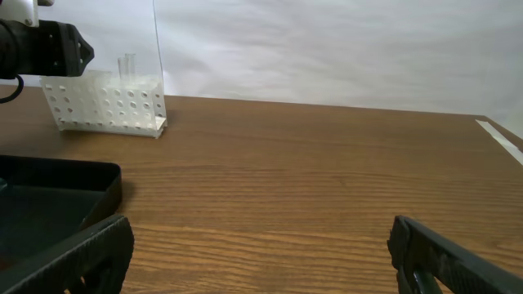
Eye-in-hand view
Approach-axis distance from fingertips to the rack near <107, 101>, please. 34.7 centimeters
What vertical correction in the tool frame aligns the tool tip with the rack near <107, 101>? 6.5 centimeters down
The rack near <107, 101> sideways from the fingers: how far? 26.0 centimeters to the left
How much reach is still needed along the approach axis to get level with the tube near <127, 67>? 37.6 centimeters
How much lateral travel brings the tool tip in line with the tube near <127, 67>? 22.8 centimeters to the left
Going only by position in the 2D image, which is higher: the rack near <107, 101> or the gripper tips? the rack near <107, 101>
